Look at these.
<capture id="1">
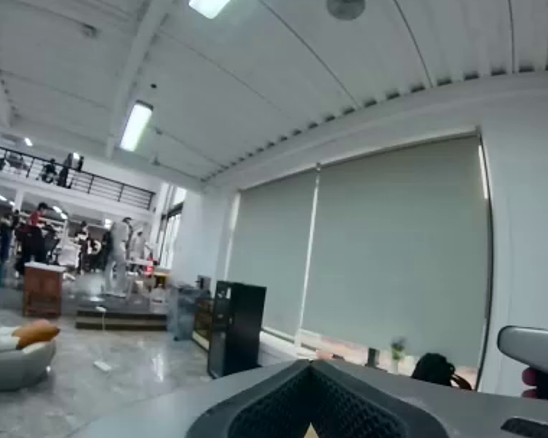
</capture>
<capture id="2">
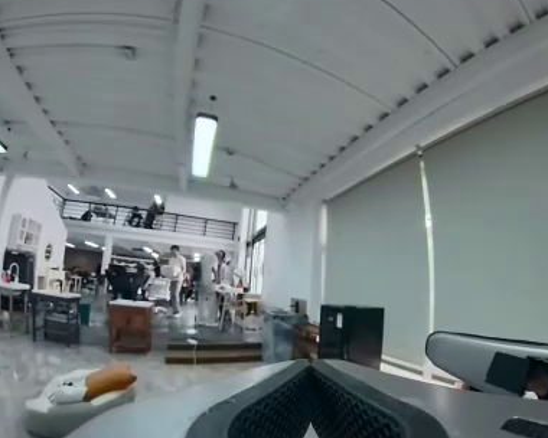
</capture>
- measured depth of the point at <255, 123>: 8 feet.
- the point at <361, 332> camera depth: 4 feet.
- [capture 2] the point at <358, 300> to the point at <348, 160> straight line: 6 feet.
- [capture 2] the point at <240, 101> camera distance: 7 feet.
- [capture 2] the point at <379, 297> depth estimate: 7 feet.
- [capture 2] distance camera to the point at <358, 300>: 7 feet.
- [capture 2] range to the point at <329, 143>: 8 feet.
